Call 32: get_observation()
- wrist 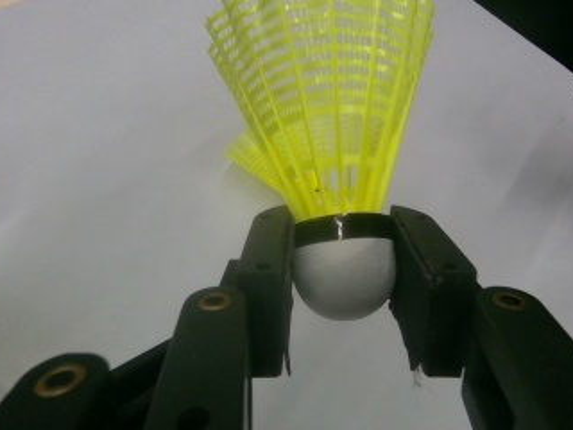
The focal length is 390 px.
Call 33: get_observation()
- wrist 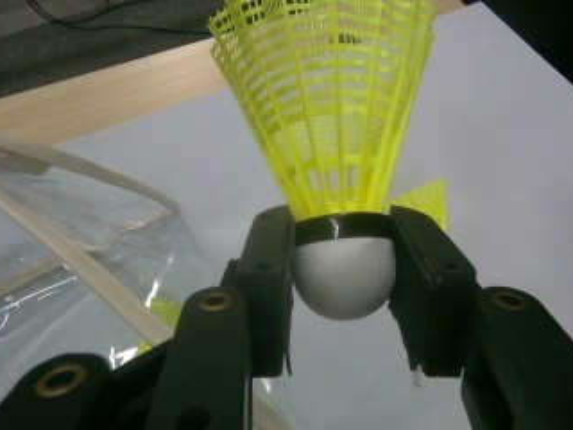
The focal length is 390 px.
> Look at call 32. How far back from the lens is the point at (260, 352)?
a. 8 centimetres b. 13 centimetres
a
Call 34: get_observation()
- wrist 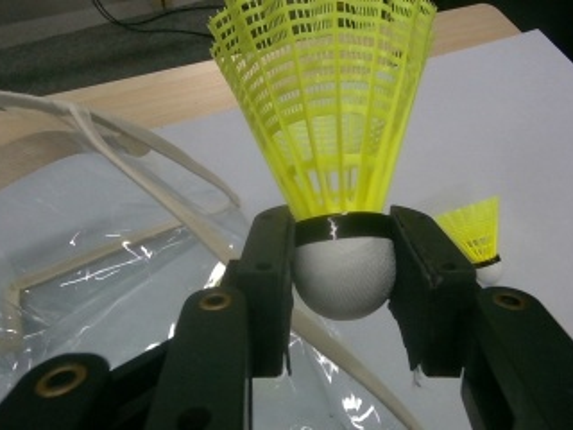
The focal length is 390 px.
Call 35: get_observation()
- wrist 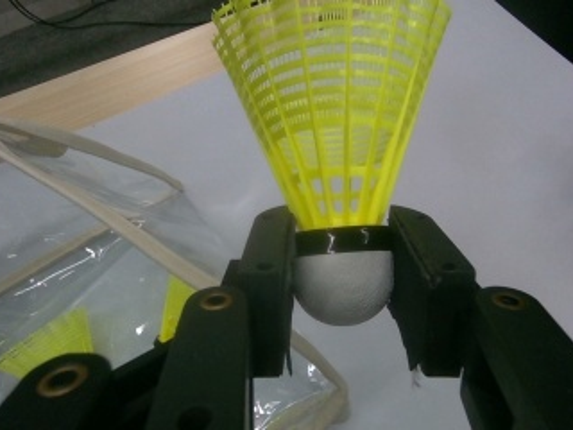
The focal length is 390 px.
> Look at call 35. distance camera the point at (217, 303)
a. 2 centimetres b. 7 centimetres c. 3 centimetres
b
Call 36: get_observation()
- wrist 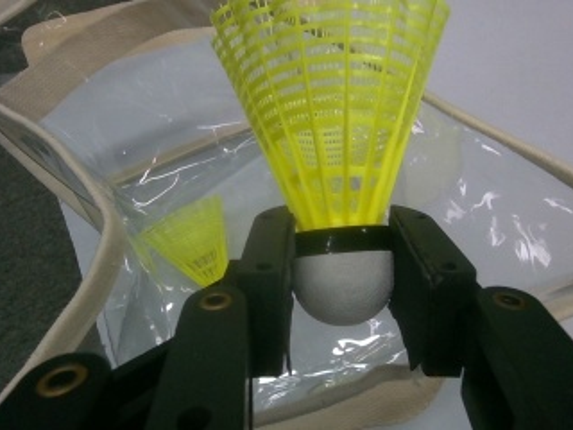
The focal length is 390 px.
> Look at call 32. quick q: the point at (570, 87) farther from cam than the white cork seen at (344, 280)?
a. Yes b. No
a
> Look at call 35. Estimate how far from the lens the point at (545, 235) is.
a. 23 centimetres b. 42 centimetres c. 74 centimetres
b
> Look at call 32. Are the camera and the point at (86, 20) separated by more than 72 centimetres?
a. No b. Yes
a
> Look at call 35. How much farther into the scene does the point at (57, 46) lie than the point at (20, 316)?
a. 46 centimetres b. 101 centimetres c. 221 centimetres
b
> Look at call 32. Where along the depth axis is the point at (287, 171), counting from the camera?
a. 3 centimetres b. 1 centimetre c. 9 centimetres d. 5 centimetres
c
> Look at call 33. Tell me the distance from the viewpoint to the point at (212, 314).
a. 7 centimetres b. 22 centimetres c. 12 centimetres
a
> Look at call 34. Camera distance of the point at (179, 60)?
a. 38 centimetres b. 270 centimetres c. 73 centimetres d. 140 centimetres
d
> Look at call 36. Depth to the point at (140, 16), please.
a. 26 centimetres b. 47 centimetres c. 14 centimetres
a
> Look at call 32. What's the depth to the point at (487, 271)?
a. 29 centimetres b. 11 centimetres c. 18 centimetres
a
